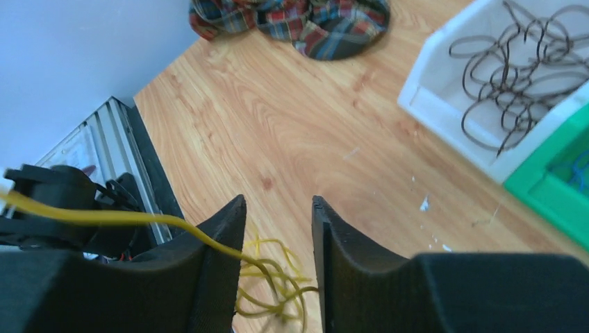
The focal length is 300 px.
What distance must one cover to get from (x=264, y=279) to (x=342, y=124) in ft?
0.633

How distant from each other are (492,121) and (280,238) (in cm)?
23.8

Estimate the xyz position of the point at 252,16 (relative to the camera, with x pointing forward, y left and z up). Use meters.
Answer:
(0.463, 0.061, 0.230)

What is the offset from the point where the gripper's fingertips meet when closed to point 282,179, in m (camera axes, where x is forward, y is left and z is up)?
(0.202, 0.005, 0.002)

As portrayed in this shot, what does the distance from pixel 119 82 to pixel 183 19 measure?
17.2cm

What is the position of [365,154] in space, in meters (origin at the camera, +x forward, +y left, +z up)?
(0.323, -0.080, 0.011)

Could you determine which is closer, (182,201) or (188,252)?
(188,252)

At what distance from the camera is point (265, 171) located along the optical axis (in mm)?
366

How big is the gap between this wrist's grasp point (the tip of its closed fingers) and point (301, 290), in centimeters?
17.6

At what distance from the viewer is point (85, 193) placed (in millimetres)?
318

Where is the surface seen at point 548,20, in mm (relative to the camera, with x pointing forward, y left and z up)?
(292, -253, 142)

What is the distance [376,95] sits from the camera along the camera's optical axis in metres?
0.348

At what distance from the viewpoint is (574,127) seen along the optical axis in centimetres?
18.9

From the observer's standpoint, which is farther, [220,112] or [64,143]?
[64,143]

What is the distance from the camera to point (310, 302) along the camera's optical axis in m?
0.283

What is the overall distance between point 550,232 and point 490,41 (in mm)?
181

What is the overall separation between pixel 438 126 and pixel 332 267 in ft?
0.771

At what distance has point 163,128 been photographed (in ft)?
1.576

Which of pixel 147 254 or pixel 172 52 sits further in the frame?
pixel 172 52

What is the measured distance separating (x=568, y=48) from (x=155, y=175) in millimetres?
515

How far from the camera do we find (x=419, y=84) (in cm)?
27.8

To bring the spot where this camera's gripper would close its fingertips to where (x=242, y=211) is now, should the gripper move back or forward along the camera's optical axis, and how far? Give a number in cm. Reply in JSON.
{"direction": "back", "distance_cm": 1.9}

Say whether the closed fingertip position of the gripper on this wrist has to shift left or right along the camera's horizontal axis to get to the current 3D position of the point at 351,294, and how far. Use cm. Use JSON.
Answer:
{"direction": "right", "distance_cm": 1.7}

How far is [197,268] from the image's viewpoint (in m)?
0.071

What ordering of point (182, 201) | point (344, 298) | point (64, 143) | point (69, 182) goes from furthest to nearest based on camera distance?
point (64, 143) > point (182, 201) > point (69, 182) > point (344, 298)

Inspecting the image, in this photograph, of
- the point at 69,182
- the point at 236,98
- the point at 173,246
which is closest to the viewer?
the point at 173,246

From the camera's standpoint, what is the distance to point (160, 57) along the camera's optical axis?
57.6 cm
